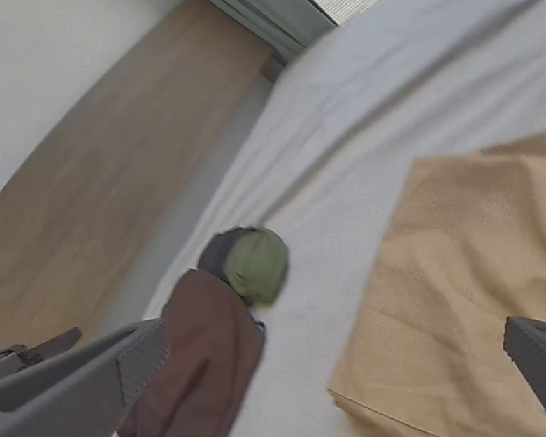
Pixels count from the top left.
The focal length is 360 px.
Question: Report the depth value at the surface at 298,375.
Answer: approximately 38.5 cm

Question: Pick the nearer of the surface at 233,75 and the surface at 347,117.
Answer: the surface at 347,117

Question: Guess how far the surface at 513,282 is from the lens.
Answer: approximately 19.3 cm

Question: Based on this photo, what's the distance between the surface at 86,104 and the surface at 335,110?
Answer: approximately 74.9 cm

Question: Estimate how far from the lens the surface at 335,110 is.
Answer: approximately 68.8 cm

